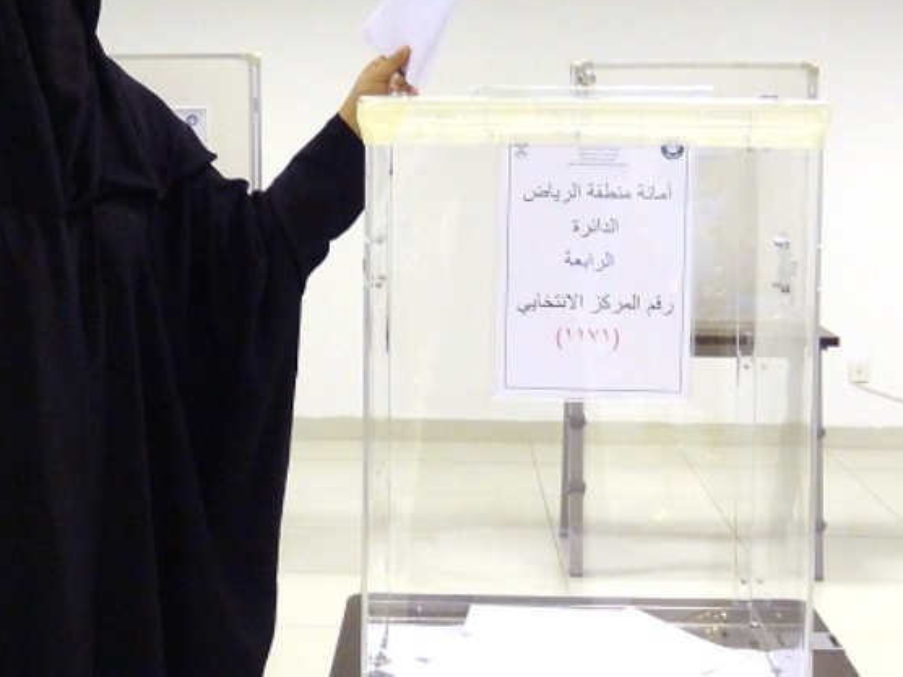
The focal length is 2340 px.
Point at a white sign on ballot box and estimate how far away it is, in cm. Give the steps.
Pixel: (596, 270)
Opposite edges: (593, 396), (600, 146)
Size in pixels = √((600 − 593)² + (396 − 146)²) = 250 px
Actual size ≈ 27.1 cm
Depth = focal length × actual size / size in pixels = 2340 × 27.1 / 250 = 253.7 cm
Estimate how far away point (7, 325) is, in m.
3.33
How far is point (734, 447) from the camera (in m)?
2.60
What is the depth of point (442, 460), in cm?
262.9
